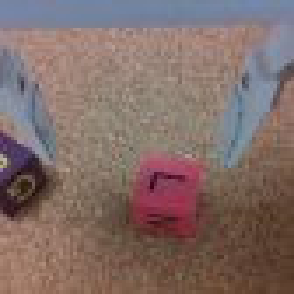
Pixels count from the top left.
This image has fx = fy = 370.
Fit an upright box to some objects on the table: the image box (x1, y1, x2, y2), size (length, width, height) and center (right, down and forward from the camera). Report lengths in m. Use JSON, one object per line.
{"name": "red letter cube", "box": [133, 154, 203, 238], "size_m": [0.035, 0.034, 0.035], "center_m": [0.014, 0.031, 0.222]}

